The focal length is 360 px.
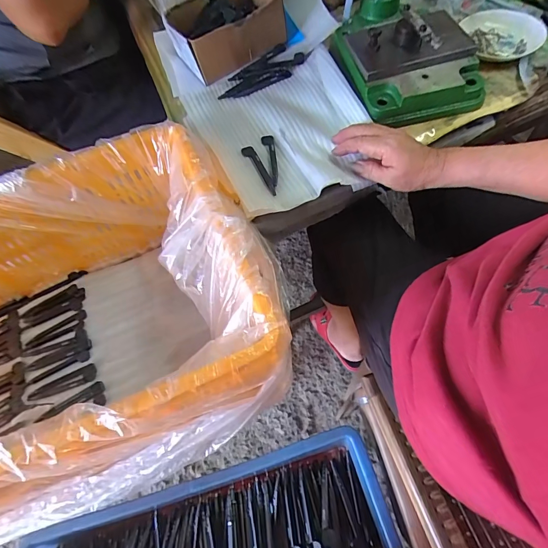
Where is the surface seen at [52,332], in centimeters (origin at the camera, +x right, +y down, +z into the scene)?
(-33.8, 9.0, 55.0)

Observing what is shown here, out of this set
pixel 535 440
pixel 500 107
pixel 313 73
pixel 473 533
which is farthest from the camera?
pixel 313 73

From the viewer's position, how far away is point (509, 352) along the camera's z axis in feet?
0.681

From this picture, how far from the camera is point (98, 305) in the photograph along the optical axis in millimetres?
572

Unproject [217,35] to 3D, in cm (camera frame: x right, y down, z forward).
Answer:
(-7.5, -31.9, 47.8)

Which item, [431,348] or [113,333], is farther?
[113,333]

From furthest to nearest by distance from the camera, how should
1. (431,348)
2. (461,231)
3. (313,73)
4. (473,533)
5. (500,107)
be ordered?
1. (461,231)
2. (313,73)
3. (500,107)
4. (473,533)
5. (431,348)

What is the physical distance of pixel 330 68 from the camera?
1.663 feet

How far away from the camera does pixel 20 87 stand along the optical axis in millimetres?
654

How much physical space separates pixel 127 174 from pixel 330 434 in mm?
431

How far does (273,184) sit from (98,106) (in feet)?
1.697

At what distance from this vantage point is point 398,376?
1.214ft

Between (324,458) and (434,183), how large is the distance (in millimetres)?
385

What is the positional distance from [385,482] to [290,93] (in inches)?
29.80

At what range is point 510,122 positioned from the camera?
0.483 m

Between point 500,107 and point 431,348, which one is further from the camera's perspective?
point 500,107

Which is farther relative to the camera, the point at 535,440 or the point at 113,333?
the point at 113,333

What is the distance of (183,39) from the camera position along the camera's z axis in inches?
19.09

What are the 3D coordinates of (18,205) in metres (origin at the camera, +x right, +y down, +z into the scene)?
(-0.325, -0.088, 0.458)

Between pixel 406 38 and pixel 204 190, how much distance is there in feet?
1.053

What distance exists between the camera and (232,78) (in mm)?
535

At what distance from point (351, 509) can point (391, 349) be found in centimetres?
23.0

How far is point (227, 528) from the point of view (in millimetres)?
453
